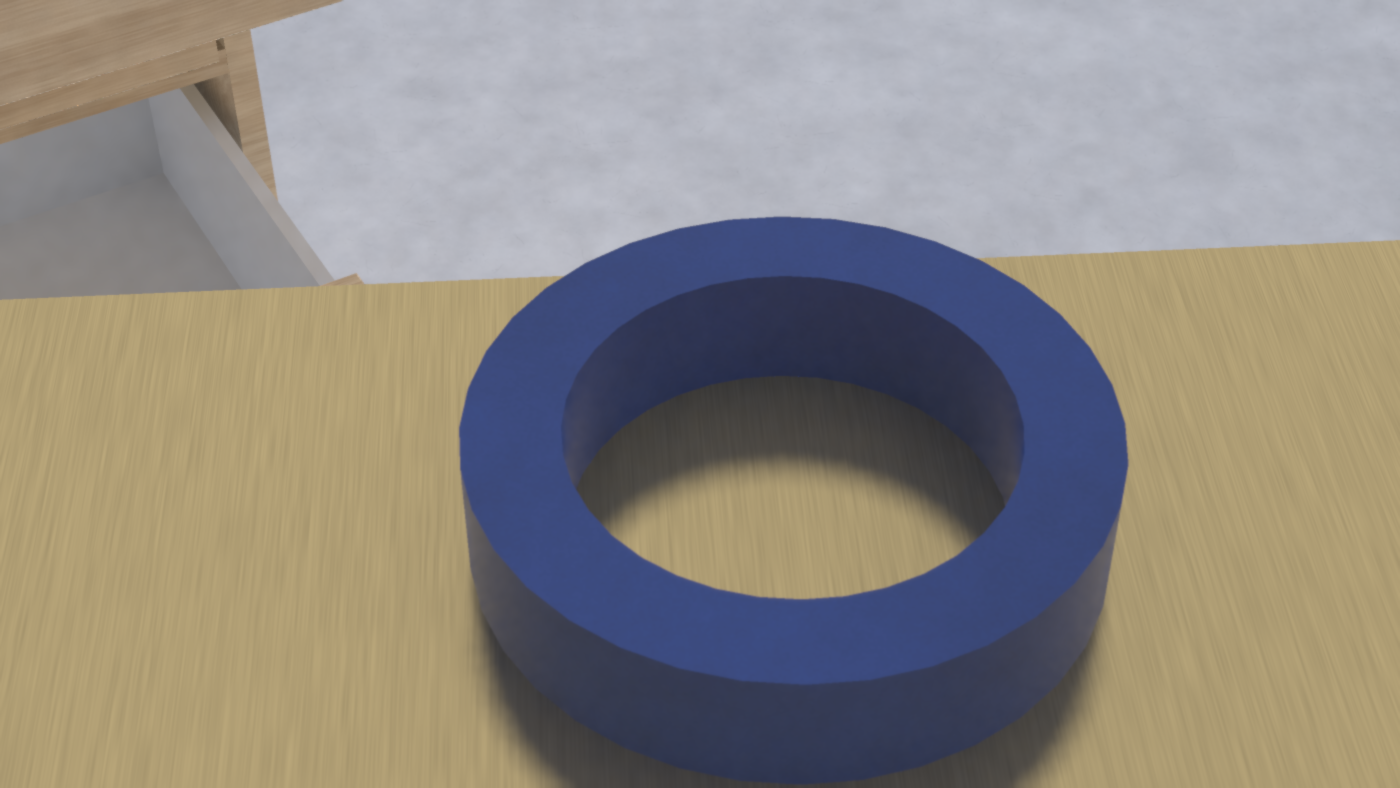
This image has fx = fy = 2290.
### From where this photo was taken, how far away is point (967,199), in centimetres? A rough figure will do.
186 centimetres.

### Depth of point (622,379) from the viewer, in centimetres? A rough figure will do.
40 centimetres.

### Is it point (570,488) or point (359,372) that's farther from the camera?
Point (359,372).

### Estimate depth: point (967,733). (Unit: centimetres) A rough figure will do.
35 centimetres.

### which of point (968,597) and point (181,103) does the camera see from farther away
Point (181,103).

### Determine the distance from point (570,488) to point (622,379). (Unit: centimetres) A rough figure will do.
4 centimetres.

